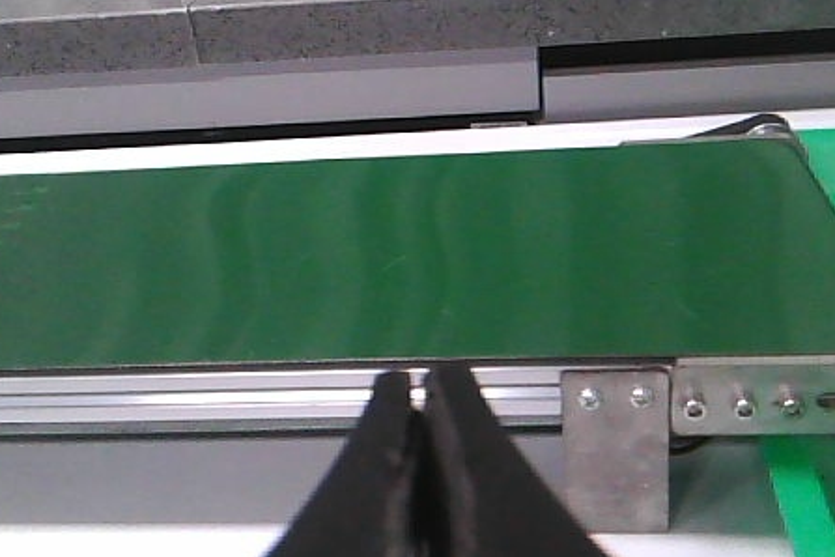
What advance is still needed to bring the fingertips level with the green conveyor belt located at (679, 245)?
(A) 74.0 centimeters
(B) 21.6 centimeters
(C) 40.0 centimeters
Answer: (B)
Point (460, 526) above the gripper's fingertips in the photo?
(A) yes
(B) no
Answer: (B)
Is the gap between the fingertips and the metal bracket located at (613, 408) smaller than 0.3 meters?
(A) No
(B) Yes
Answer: (B)
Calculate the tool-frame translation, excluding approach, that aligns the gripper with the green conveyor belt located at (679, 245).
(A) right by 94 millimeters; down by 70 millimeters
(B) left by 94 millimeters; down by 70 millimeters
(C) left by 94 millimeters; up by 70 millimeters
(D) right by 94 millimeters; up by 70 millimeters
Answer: (A)
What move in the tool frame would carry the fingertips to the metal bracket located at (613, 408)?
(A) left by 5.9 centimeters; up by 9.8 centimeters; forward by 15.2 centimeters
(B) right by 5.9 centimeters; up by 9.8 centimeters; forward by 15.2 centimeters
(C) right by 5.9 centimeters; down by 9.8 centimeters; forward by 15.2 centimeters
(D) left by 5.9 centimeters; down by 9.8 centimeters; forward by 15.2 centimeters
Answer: (C)
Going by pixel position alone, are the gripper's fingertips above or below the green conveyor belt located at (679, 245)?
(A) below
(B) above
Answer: (A)
